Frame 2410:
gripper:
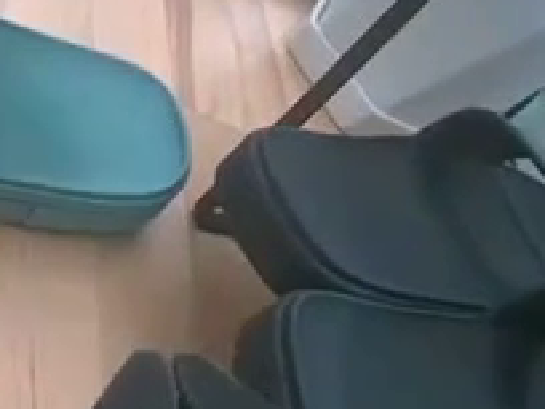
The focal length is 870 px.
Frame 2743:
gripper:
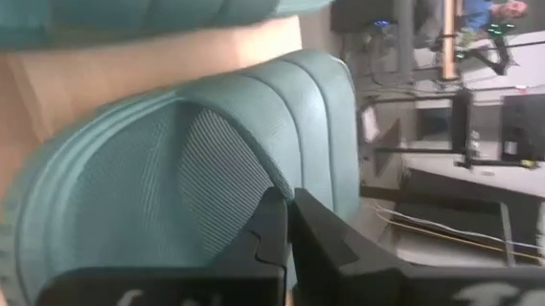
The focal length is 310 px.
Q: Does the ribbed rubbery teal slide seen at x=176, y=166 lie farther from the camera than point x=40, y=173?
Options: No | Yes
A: Yes
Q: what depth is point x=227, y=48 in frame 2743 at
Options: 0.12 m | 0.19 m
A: 0.19 m
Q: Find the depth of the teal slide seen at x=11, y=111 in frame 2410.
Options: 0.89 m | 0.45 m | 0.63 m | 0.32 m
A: 0.32 m
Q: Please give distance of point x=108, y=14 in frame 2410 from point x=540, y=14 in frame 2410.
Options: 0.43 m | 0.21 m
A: 0.21 m
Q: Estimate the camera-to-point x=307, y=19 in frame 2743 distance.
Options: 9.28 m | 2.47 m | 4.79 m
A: 2.47 m
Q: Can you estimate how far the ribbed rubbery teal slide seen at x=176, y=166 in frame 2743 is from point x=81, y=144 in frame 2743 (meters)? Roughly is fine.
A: 0.03 m
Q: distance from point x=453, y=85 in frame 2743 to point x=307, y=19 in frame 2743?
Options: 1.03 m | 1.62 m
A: 1.62 m
